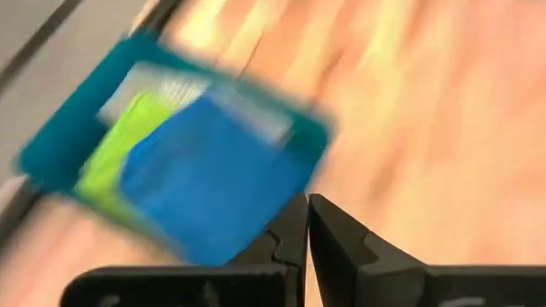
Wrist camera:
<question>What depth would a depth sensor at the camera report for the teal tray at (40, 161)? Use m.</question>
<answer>0.286</answer>
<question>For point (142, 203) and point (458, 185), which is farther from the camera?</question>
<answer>point (458, 185)</answer>
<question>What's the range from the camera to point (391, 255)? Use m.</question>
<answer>0.061</answer>
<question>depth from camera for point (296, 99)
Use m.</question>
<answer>0.356</answer>
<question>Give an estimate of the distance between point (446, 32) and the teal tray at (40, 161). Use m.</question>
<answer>0.500</answer>
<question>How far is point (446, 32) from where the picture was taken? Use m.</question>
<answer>0.385</answer>
